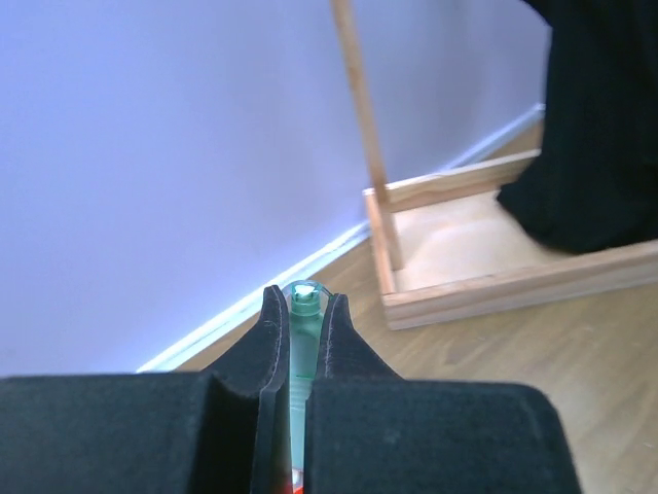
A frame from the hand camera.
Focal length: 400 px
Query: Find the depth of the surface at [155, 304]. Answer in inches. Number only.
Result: 20.9
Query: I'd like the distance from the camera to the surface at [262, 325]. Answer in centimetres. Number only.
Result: 10.7
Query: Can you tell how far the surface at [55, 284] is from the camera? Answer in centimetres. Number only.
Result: 45.0
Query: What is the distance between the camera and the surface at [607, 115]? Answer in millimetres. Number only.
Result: 450
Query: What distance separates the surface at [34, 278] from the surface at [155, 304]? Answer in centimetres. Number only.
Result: 13.9
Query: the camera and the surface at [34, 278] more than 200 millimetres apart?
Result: Yes.
